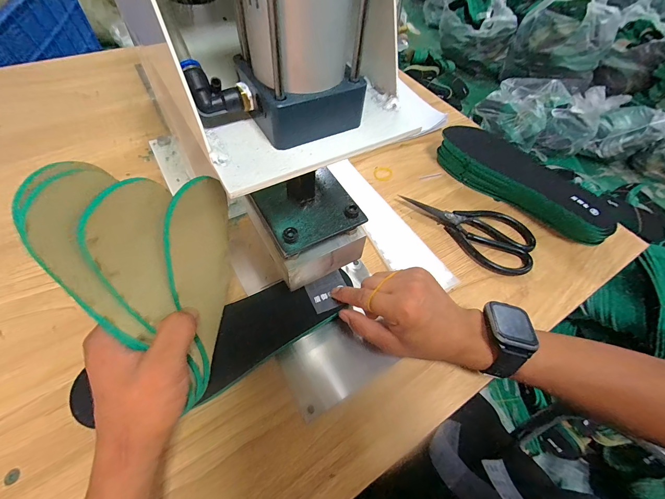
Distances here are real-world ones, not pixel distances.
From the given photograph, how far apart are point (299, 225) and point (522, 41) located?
282.1cm

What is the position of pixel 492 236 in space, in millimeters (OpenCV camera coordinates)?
(223, -19, 411)

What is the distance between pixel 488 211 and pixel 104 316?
0.448m

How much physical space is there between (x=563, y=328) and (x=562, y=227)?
1.604 ft

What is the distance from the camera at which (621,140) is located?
1.752 metres

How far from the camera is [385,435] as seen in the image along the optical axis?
0.275 meters

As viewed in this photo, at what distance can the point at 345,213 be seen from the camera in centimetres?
24.9

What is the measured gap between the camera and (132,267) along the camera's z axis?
0.180 metres

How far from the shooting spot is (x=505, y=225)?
0.424 meters

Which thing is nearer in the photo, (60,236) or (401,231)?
(60,236)

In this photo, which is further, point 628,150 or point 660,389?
point 628,150

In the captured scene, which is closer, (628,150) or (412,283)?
(412,283)

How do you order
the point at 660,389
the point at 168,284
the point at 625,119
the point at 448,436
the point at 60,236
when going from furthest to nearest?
1. the point at 625,119
2. the point at 448,436
3. the point at 660,389
4. the point at 168,284
5. the point at 60,236

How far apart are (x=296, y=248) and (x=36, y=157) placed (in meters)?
0.497

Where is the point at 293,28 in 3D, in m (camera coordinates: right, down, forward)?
(-0.018, -0.104, 0.138)

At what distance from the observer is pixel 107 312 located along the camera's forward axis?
0.565ft

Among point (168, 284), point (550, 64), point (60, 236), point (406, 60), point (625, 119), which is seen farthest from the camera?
point (406, 60)

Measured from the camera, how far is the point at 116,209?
0.163 m

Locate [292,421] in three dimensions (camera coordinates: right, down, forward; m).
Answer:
(-0.038, 0.161, 0.276)

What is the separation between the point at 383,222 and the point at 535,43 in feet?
8.224

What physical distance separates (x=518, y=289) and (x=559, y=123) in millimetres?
1873

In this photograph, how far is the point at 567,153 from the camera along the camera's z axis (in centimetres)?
174.4

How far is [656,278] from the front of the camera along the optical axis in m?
0.606
